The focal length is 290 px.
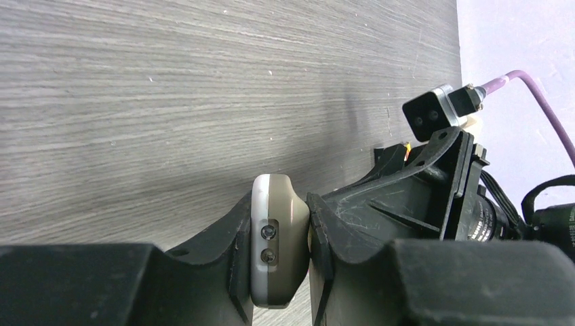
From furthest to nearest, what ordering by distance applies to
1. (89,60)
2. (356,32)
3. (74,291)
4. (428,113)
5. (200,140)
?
1. (356,32)
2. (428,113)
3. (200,140)
4. (89,60)
5. (74,291)

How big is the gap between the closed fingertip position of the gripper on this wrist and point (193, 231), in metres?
0.070

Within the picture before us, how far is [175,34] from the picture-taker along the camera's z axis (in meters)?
0.178

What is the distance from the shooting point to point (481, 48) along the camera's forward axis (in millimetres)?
627

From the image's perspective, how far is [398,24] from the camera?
1.348 ft

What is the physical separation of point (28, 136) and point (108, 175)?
3.7 cm

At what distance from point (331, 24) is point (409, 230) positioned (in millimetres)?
217

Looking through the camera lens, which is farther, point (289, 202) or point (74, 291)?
point (289, 202)

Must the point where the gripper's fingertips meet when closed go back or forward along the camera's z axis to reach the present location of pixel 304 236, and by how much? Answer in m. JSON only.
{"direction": "back", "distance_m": 0.043}

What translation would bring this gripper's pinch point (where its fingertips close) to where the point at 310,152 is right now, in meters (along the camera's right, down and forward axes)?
(0.024, -0.029, 0.117)

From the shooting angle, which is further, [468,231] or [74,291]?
[468,231]

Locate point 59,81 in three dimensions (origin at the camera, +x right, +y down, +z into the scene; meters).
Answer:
(-0.108, -0.039, 0.137)

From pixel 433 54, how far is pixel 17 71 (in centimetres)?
56.2

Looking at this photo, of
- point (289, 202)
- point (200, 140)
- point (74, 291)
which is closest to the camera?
point (74, 291)

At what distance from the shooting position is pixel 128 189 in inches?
6.20

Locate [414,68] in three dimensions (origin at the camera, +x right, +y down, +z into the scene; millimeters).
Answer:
(196, -147, 450)

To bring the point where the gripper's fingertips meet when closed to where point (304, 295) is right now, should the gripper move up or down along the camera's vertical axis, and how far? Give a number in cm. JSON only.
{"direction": "down", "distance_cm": 9.7}

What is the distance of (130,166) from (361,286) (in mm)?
149

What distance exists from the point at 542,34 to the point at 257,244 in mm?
740

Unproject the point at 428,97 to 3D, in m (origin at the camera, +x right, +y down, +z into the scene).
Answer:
(0.121, -0.057, 0.249)

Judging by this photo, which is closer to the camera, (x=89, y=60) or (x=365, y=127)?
(x=89, y=60)

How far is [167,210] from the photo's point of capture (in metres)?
0.172

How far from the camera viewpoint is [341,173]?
300 mm

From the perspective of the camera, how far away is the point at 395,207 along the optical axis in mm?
195

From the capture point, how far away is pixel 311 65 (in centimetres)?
27.2

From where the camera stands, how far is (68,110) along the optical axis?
140 mm

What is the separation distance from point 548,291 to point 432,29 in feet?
1.925
